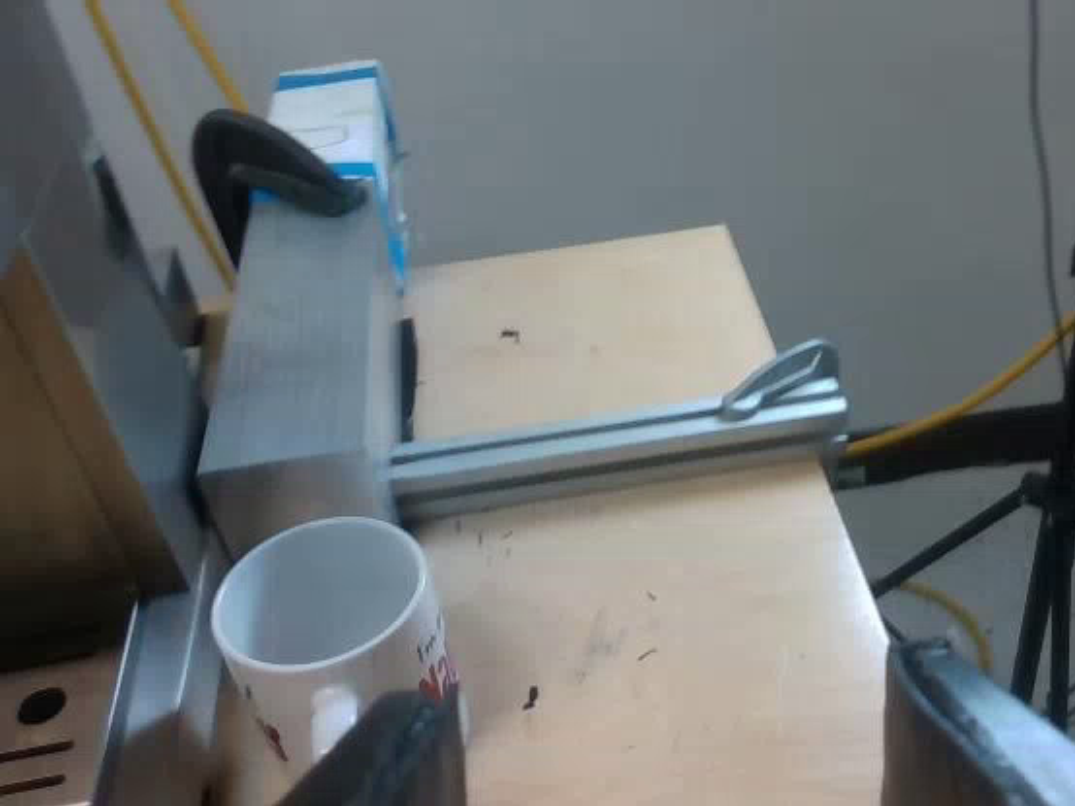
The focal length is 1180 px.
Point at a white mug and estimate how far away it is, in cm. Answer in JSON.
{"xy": [325, 616], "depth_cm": 50.4}
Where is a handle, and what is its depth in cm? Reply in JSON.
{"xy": [330, 698], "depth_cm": 42.8}
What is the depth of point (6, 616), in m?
0.51
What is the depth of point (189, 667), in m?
0.49
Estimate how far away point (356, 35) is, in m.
1.23
